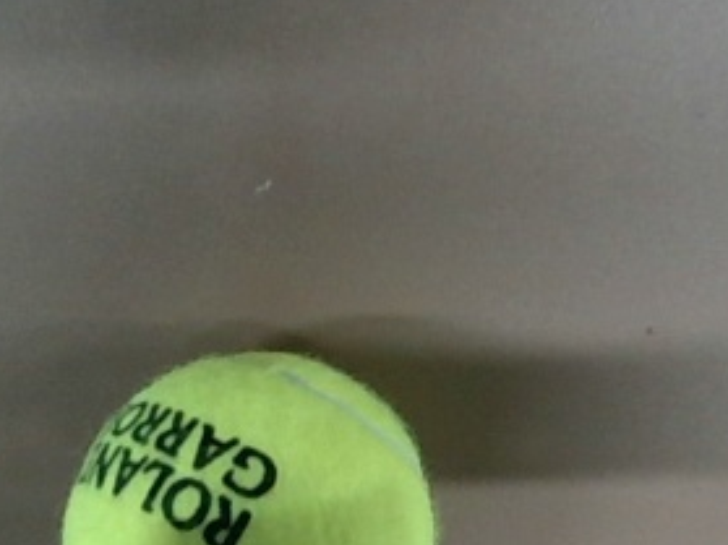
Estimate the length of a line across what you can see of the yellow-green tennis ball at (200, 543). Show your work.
Physical size ~ 6.5 cm
Endpoints: (63, 543), (434, 543)
Size in pixels = 434 - 63 = 371 px
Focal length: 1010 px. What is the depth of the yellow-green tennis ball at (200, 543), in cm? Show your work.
Depth = focal length * physical size / size in pixels = 1010 * 6.5 / 371 = 17.7 cm
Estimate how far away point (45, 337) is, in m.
0.21
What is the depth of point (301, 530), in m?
0.16
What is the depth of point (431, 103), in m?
0.19
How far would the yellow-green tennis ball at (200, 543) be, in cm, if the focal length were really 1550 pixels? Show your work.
Depth = focal length * physical size / size in pixels = 1550 * 6.5 / 371 = 27.2 cm
